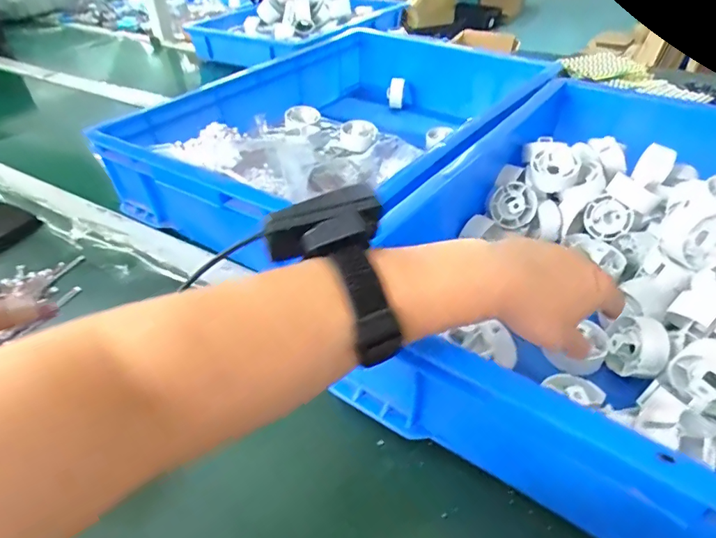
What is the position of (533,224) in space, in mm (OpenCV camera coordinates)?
(210, -54, 547)

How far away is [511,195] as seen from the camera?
0.542 metres

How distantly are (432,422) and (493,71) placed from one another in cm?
67.4

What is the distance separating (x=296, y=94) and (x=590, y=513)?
750mm

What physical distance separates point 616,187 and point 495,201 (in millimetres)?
136

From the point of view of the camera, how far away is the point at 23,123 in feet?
5.182

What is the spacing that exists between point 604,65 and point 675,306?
2.751 ft

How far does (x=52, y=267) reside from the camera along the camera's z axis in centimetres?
58.0

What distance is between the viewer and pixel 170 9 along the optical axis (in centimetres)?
122.5

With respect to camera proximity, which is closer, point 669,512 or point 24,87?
point 669,512

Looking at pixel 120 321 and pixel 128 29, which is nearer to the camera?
pixel 120 321

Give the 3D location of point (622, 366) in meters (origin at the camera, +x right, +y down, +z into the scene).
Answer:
(0.236, 0.087, 0.409)

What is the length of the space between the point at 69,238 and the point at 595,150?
695 mm

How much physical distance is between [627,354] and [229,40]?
1090 mm

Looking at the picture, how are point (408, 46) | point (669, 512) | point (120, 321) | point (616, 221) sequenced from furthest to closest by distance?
point (408, 46), point (616, 221), point (669, 512), point (120, 321)

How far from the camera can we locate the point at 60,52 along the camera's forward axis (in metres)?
1.507

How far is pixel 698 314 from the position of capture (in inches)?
15.64

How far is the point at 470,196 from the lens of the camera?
561mm

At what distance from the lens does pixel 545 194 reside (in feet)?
1.823

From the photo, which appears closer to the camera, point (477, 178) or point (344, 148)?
point (477, 178)

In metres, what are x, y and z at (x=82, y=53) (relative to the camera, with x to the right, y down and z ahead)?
(-0.927, -0.725, 1.541)

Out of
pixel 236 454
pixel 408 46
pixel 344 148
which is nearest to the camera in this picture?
pixel 236 454

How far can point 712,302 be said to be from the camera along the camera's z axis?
393mm
